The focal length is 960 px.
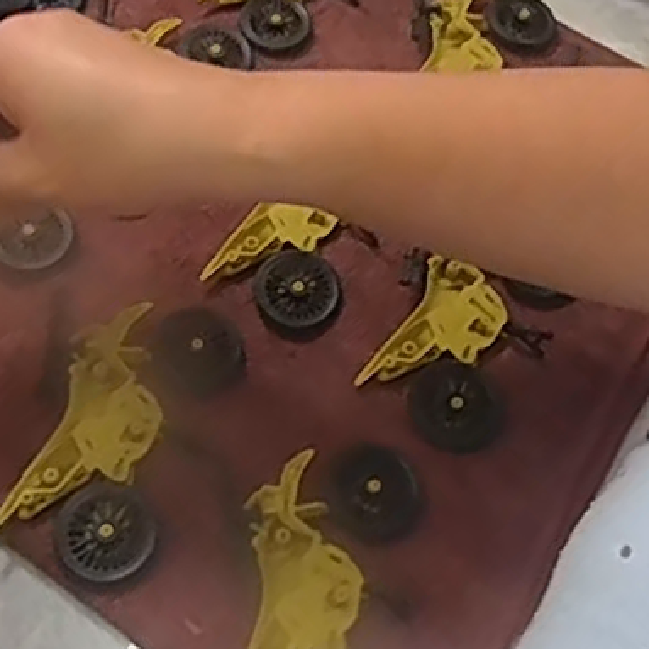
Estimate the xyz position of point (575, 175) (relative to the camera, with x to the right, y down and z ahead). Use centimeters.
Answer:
(7.9, -4.7, 30.3)

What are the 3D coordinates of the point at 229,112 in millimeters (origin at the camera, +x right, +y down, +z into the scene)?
(-30, -66, 296)

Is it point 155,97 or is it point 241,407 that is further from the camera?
point 241,407

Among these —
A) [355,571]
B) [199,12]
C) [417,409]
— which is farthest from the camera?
[199,12]

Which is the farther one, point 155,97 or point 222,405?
point 222,405

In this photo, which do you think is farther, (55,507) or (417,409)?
(417,409)

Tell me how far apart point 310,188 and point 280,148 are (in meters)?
0.017

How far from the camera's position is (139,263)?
16.62 inches

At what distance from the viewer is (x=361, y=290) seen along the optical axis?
430mm

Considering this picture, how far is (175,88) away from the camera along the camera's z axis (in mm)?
298

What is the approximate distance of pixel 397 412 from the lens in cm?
40.3

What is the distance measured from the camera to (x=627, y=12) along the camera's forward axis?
0.552 m

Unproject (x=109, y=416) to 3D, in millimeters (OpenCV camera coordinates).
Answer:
(-87, 37, 387)

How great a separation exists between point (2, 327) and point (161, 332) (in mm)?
68

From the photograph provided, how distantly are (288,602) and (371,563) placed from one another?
3.5 cm

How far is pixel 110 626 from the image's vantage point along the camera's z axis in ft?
1.188

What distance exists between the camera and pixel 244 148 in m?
0.297

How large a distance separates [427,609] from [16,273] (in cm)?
22.1

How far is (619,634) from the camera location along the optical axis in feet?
0.900

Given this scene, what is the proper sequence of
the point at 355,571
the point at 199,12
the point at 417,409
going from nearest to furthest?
the point at 355,571 < the point at 417,409 < the point at 199,12

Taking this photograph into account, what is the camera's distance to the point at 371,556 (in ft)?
1.220

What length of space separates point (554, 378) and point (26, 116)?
25.0 cm

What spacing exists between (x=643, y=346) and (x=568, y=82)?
163 mm
